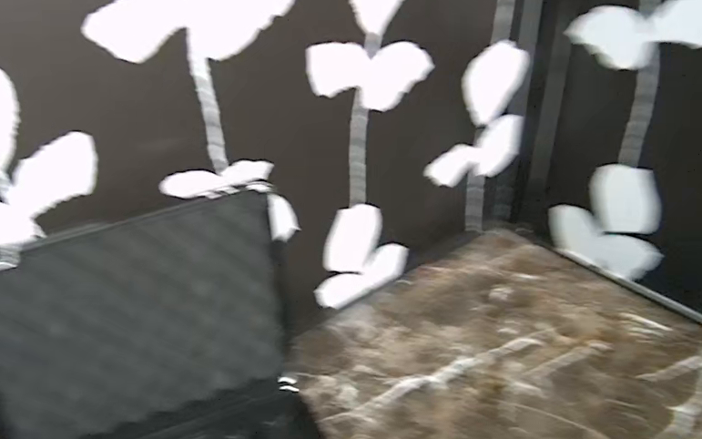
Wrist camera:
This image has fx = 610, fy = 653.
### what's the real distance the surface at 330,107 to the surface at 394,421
Around 32.6 centimetres.

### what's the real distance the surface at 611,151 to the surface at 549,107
Around 10.0 centimetres.

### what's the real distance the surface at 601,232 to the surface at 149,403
Around 66.8 centimetres.

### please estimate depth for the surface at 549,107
Roughly 93.7 centimetres from the viewpoint.

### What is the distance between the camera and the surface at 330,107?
About 70.1 centimetres from the camera.

